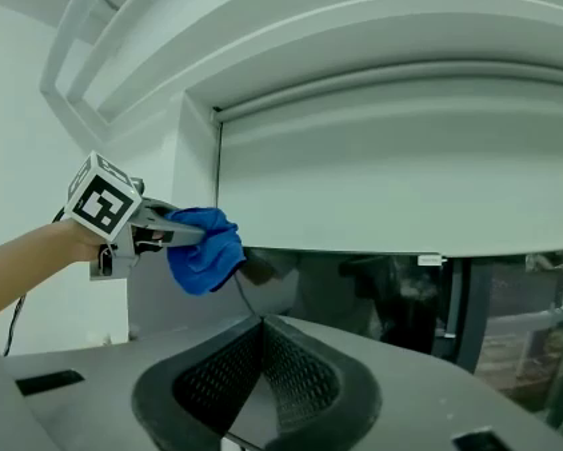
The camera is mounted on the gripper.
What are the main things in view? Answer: In view are a blue cloth, a handheld gripper with a marker cube, a person's arm, a pale blind, a window, a pale surface and black gripper fingers.
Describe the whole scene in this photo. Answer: A hand reaches in from the left with a handheld gripper that has a cube of black and white markers on it, and the gripper holds a blue cloth near a window. A pale roller blind covers the upper part of the window, and dark glass shows below it. The black fingers of another gripper are in the foreground, above a pale surface.
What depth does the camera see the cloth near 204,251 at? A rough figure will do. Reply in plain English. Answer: Estimated at 30 cm.
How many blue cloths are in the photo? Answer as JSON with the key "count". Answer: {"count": 1}
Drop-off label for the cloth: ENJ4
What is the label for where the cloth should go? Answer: The cloth should go to the place labelled ENJ4.
